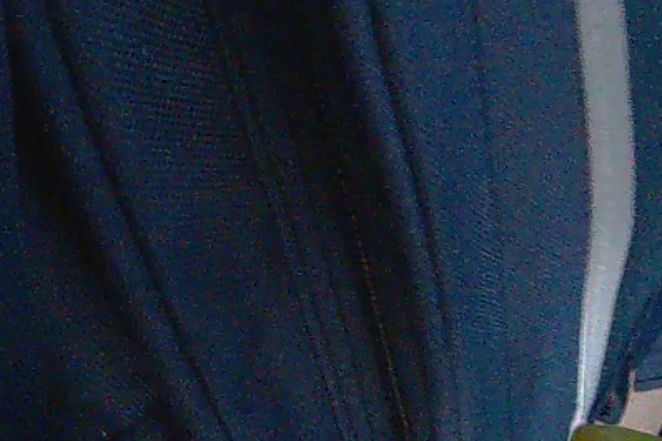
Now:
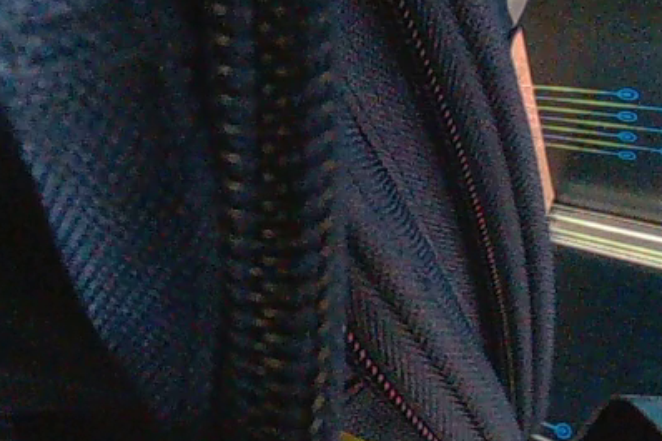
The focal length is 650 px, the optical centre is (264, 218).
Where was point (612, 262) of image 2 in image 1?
out of view
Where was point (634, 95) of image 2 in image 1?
out of view
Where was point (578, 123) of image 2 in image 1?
out of view
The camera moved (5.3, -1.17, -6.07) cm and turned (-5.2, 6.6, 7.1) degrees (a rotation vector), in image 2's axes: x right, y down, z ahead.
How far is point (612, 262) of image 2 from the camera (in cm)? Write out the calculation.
Same point in image 1: out of view, so can't triangulate
Estimated depth ≈ 82.2 cm
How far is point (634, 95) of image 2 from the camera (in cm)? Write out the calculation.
Same point in image 1: out of view, so can't triangulate
Estimated depth ≈ 59.6 cm
